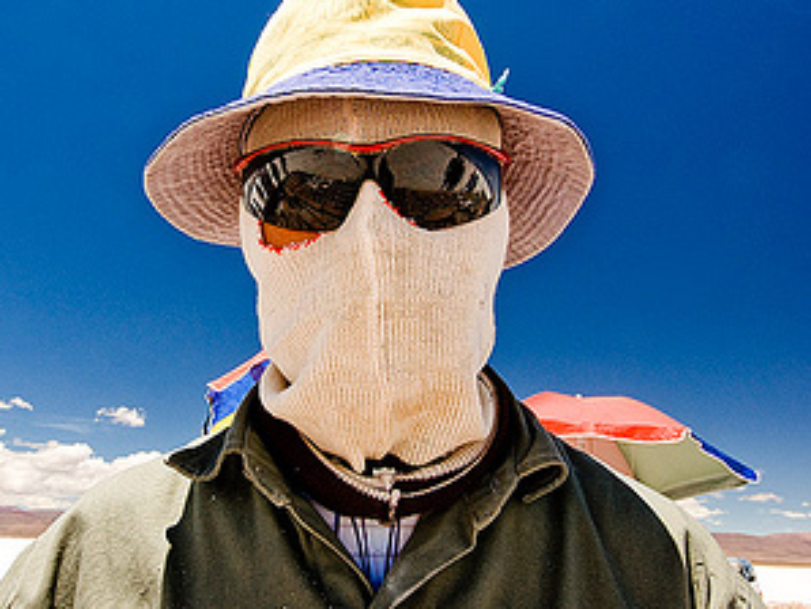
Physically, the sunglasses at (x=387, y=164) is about 14.9 cm in length.
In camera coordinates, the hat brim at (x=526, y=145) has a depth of 61.7 cm.
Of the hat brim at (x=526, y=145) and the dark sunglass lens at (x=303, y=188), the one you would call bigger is the hat brim.
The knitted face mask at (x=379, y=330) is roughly 15.5 cm across.
